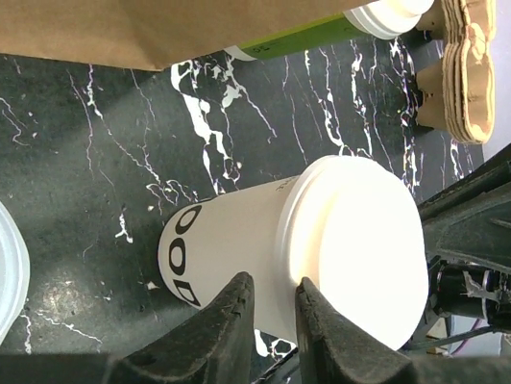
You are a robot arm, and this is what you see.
### Tell me how far into the scene the brown paper bag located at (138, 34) sits, measured from the camera. (in centimetres)
Roughly 19.1 cm

### Based on this wrist cam shot, is the brown paper bag left of where the TCP is now? Return a boolean.
True

